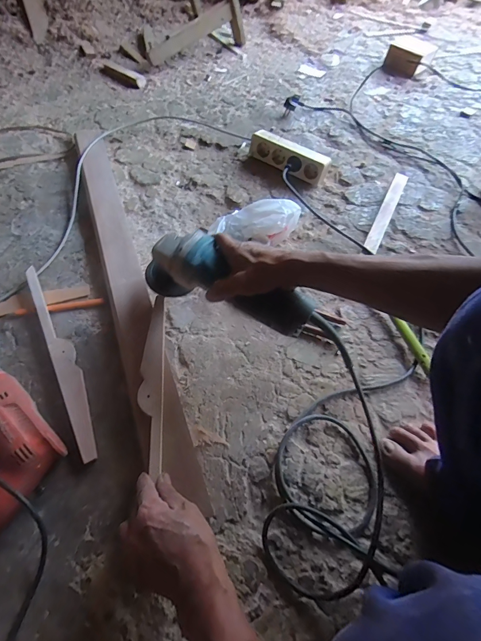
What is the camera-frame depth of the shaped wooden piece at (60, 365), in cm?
56.6
